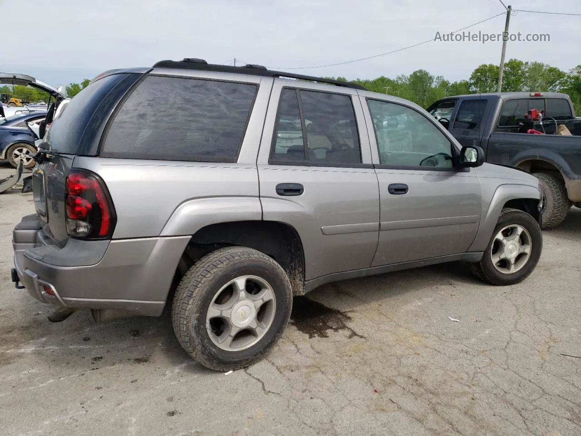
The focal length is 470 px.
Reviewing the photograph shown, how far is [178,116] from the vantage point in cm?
274

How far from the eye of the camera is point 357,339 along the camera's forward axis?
11.0 feet

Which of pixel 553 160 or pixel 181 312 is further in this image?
pixel 553 160

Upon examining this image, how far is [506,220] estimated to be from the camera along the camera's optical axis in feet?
14.1

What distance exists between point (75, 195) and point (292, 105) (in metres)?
1.50

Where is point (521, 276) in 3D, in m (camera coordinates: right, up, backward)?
(2.21, -0.56, -4.52)

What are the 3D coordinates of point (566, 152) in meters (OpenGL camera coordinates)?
(3.59, 0.85, -6.14)

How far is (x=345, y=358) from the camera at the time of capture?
10.2 feet

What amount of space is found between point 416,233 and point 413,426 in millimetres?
1591

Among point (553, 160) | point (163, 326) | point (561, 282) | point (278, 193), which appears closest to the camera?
point (278, 193)

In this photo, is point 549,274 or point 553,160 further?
point 553,160

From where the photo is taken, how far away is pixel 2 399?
257 cm

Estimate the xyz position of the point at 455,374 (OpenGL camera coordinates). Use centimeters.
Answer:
(103, -97, -293)

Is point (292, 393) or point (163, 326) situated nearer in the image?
point (292, 393)

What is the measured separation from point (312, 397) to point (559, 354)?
5.83 ft

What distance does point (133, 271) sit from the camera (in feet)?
8.38

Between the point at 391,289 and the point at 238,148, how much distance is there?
222 centimetres

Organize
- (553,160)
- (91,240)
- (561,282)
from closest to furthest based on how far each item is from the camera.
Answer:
(91,240)
(561,282)
(553,160)

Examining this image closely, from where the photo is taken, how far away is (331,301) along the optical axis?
160 inches

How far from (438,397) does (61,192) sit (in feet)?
7.80

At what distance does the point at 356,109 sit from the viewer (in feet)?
11.4

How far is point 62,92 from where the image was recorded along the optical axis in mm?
8156

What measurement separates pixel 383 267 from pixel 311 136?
1.19 meters
